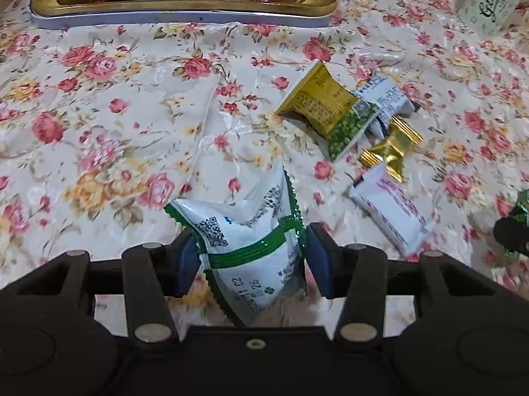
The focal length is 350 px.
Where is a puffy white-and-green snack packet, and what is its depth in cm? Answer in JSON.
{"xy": [249, 242], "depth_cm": 13.0}
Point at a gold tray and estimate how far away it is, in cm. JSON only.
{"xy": [184, 6], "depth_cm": 27.7}
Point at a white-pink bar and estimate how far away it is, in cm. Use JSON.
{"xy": [392, 214], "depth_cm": 21.9}
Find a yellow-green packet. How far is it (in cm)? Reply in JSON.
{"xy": [329, 109], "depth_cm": 24.0}
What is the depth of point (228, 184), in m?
0.229
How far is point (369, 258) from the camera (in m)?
0.094
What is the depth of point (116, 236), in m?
0.199
